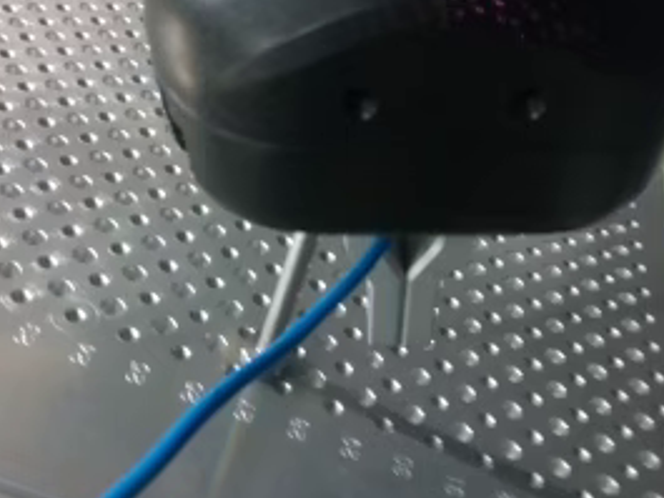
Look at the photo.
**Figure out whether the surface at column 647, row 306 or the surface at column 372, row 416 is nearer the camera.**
the surface at column 372, row 416

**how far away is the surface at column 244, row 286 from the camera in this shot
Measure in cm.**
31.3 cm

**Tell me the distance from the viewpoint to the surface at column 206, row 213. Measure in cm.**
34.0 cm

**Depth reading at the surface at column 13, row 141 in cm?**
33.9 cm

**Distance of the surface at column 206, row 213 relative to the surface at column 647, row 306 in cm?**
22.4 cm

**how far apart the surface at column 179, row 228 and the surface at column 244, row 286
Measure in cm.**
4.0 cm

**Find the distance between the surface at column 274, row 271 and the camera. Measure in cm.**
32.9 cm

